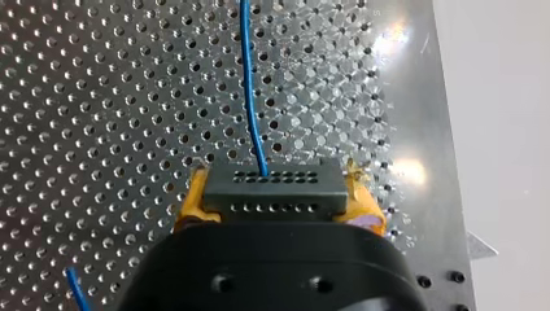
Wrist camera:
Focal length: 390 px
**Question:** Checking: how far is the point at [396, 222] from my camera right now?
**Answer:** Close to 35.8 centimeters.

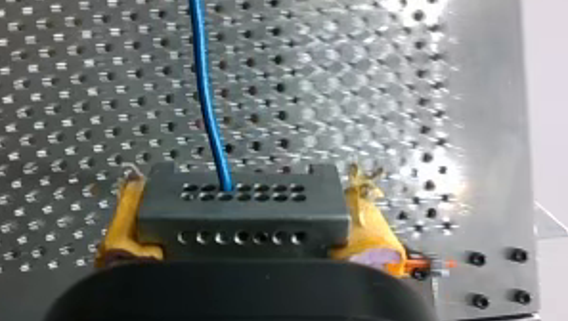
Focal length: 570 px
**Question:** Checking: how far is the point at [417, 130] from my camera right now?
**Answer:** Close to 42.9 centimeters.

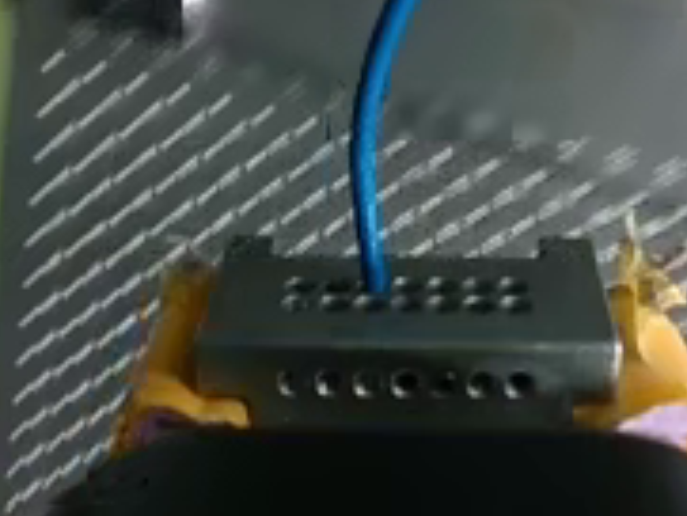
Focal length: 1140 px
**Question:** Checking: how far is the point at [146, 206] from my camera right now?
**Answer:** Close to 54.5 centimeters.

